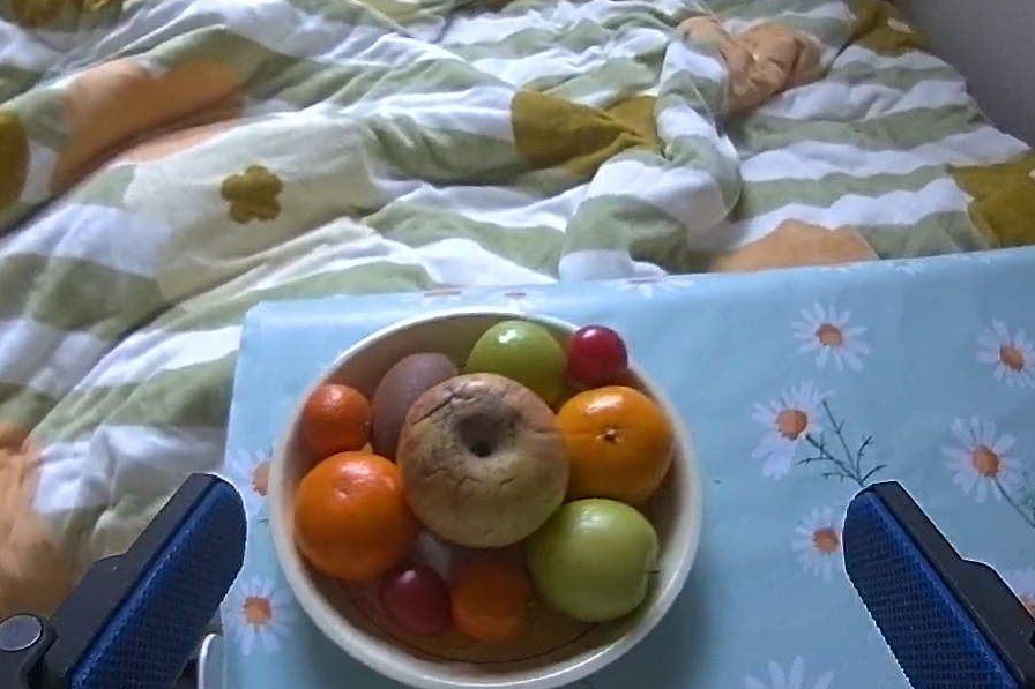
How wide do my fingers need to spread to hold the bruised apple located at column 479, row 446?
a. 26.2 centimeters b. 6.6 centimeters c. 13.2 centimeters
b

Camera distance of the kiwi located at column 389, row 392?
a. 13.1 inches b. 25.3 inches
a

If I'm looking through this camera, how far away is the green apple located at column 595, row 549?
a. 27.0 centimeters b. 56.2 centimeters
a

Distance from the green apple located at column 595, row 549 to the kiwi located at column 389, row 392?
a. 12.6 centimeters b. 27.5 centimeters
a

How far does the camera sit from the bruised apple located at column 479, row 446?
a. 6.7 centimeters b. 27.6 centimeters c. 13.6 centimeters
b

